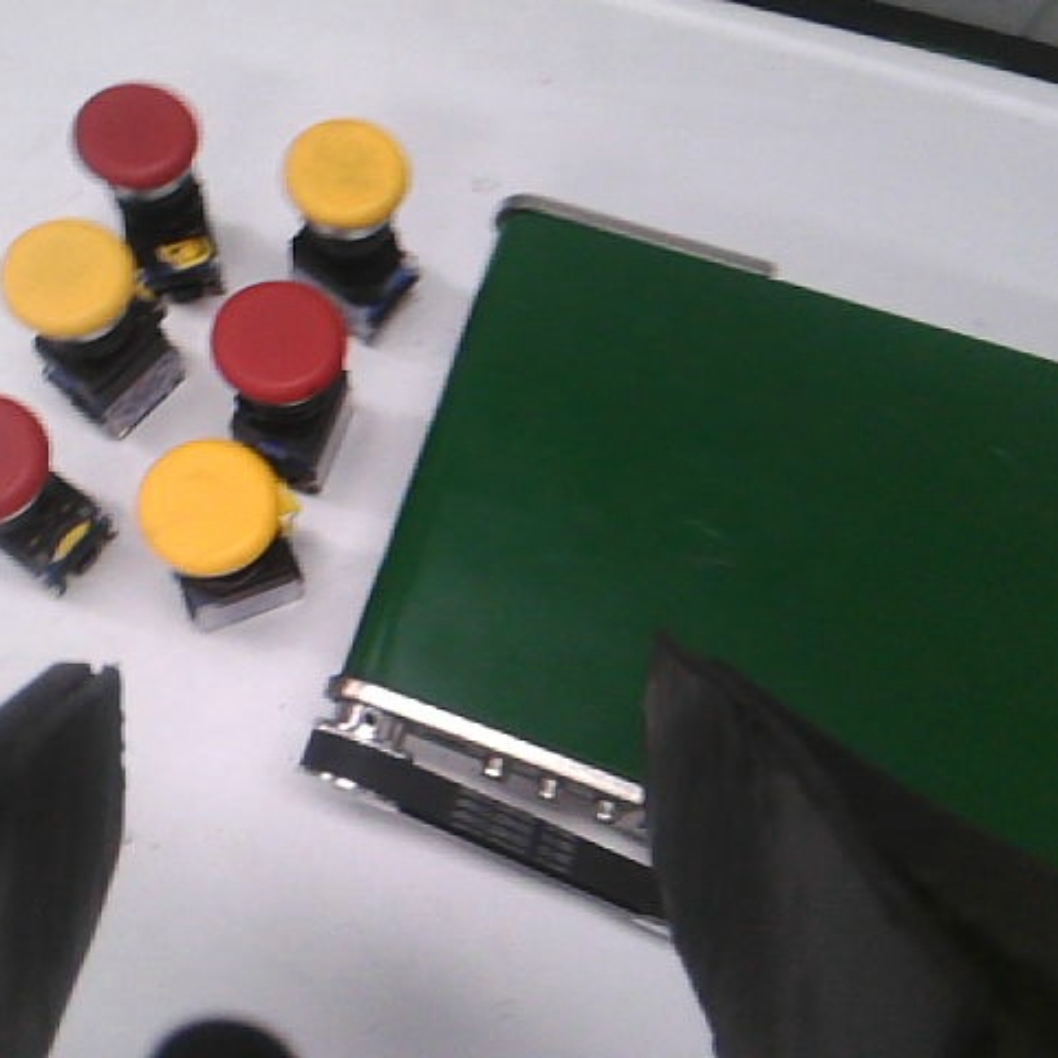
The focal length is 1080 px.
The yellow button at 347,170 is approximately 4 centimetres in width.
